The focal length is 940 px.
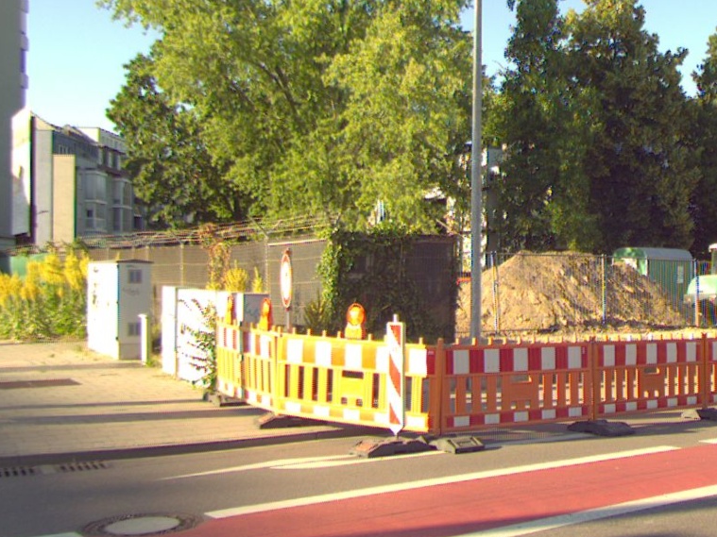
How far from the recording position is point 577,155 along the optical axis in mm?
46393

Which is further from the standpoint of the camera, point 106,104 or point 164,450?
point 106,104

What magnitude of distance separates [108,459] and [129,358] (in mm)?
9152

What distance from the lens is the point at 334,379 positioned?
13.5 metres

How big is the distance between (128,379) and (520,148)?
36.3 meters

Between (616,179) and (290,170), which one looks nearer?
(290,170)

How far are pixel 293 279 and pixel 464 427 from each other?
23.8 feet

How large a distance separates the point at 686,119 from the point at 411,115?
72.9 feet

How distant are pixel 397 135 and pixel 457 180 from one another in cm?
2434

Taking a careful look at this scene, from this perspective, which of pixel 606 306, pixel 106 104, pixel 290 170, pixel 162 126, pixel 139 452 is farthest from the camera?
pixel 106 104

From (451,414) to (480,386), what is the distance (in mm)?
4109

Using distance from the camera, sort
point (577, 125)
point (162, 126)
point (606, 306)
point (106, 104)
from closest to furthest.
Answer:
point (606, 306) → point (577, 125) → point (162, 126) → point (106, 104)

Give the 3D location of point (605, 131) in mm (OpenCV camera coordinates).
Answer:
(13195, -7045, 48845)

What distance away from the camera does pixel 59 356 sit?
18830mm

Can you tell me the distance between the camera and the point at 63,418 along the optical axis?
1145 cm

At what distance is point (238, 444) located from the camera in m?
10.3

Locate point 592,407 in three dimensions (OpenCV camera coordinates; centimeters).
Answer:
(283, 162, 1100)

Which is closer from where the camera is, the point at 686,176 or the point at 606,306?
the point at 606,306

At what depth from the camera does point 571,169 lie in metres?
45.3

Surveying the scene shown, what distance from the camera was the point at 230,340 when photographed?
1241 cm

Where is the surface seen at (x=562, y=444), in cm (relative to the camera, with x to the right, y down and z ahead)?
(217, 179, 969)

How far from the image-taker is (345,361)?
10.6 meters

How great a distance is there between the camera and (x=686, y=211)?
4757 cm
